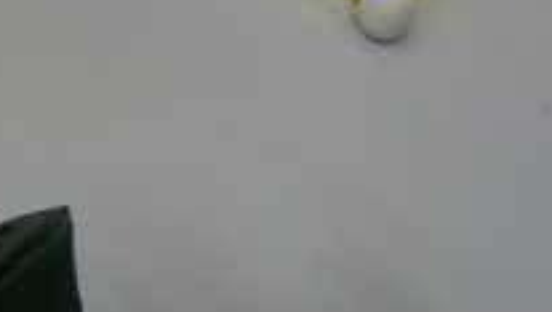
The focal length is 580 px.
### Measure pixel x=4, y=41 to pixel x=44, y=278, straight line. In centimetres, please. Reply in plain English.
Close to 22.2cm.

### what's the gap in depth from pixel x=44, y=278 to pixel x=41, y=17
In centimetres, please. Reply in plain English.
Pixel x=41, y=17 sits 20.4cm further back.

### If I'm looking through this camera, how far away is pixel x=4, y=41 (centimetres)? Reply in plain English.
Pixel x=4, y=41 sits about 26.4cm away.

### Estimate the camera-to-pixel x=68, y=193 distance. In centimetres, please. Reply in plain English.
Somewhere near 21.3cm.

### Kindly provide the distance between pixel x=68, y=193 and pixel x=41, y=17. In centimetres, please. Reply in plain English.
Looks like 10.7cm.

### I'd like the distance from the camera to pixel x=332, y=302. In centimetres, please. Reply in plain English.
Roughly 19.3cm.

